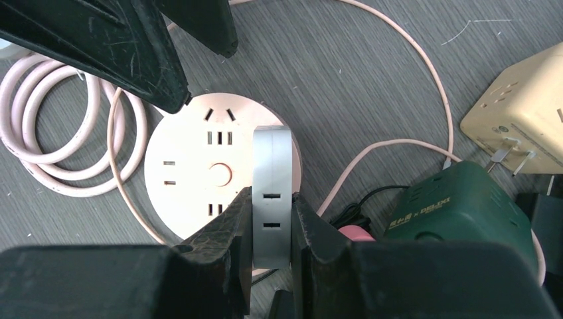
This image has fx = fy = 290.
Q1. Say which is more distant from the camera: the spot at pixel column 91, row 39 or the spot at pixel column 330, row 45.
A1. the spot at pixel column 330, row 45

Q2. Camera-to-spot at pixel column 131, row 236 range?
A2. about 8.3 in

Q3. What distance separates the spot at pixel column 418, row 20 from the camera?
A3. about 8.5 in

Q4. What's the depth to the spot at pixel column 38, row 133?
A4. about 8.5 in

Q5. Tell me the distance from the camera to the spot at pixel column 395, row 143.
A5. about 8.0 in

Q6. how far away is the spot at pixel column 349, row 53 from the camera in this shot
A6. about 8.5 in

